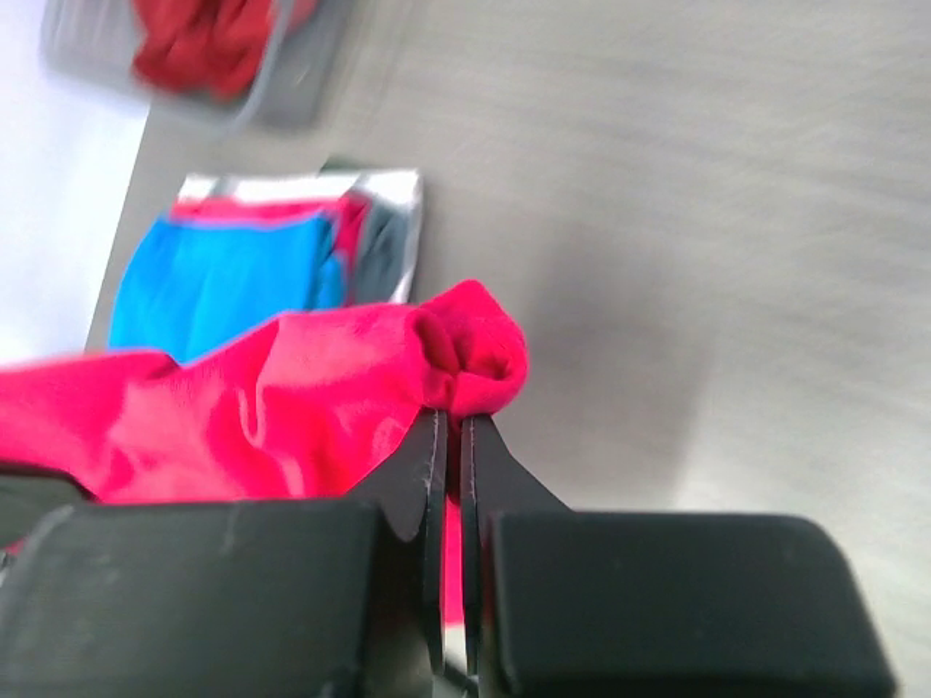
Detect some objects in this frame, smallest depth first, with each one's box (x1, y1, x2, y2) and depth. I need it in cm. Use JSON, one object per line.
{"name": "red cloth", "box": [0, 282, 528, 503], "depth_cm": 15.4}
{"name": "red cloth", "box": [169, 190, 371, 279], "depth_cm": 39.4}
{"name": "gray folded cloth", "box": [352, 201, 410, 304], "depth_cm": 41.2}
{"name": "blue folded cloth", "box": [109, 215, 346, 362], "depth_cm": 44.9}
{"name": "red cloth", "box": [134, 0, 317, 99], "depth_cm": 49.5}
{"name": "gray plastic basket", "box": [41, 0, 353, 132], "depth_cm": 54.4}

